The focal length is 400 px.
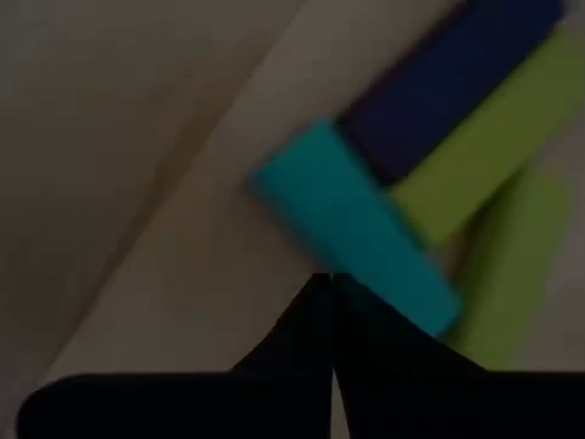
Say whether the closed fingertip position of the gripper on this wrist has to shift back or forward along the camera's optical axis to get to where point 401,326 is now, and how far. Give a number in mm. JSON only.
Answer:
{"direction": "back", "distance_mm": 36}

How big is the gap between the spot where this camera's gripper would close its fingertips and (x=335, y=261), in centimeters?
0.9

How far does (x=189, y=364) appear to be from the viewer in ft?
0.404

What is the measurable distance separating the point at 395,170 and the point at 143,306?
8.5cm

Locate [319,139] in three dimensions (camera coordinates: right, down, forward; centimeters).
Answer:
(0.8, -2.2, 11.0)

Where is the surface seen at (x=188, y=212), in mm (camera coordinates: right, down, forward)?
(-31, -2, 116)

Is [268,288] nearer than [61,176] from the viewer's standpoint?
No

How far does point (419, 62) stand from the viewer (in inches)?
4.59

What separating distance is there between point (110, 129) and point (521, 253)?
0.439ft

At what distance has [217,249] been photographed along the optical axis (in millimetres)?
120

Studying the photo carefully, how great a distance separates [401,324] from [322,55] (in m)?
0.085

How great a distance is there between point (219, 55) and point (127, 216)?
0.173 feet

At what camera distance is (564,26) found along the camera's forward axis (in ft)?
0.481

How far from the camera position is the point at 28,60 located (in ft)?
0.326

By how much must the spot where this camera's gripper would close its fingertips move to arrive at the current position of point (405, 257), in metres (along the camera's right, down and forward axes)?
(0.024, -0.008, 0.010)

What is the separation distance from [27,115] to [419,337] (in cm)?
10.7

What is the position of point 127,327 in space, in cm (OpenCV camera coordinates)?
(-4.9, 3.2, 11.6)

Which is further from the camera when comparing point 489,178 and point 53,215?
point 489,178

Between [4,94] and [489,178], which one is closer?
[4,94]

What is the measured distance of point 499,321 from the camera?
0.132 m

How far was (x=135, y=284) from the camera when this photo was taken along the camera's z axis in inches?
4.52

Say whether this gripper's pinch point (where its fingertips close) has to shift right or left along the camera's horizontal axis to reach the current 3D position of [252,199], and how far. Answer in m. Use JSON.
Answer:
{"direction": "left", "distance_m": 0.023}

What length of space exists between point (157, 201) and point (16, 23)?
5.5 cm

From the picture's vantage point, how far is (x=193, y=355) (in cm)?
12.3

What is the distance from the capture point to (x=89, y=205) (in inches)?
4.26
